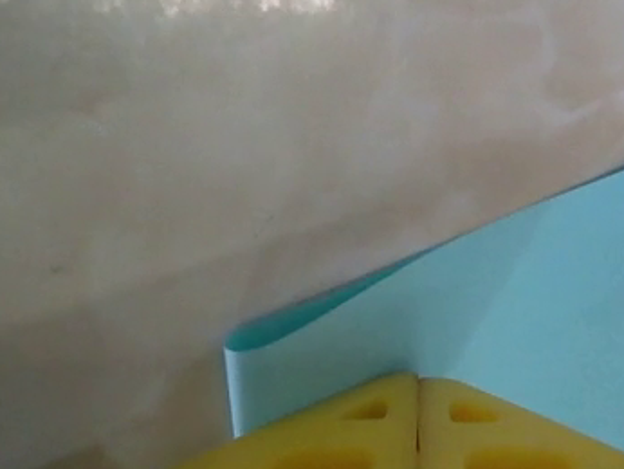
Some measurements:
From the wrist camera's point of view, how high or low is the paper near [558, 309] relative to the gripper's aim? Use a full sentence. -> The vertical component of the paper near [558, 309]'s offset from the gripper axis, in the wrist image, is 0.1 cm up.
By how much, and which way, is the paper near [558, 309] off to the side of the gripper? Use a full sentence. -> The left-right offset of the paper near [558, 309] with respect to the end effector is 2.2 cm right.
With 5 cm more along my pointing direction, would I still be short of the paper near [558, 309]? (Y/N) -> N
